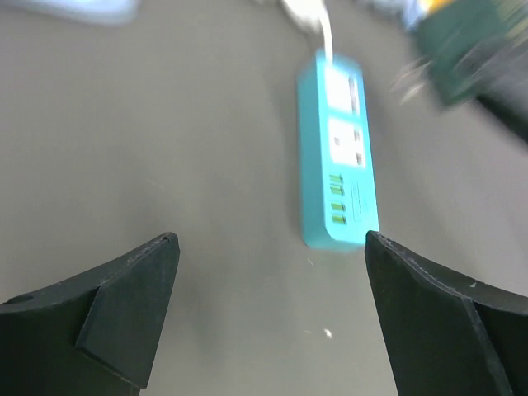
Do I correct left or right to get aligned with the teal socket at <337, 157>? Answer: right
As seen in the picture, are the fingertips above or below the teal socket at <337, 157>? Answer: below
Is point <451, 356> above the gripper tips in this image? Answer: no
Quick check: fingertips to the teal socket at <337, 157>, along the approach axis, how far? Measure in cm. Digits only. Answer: 10.4
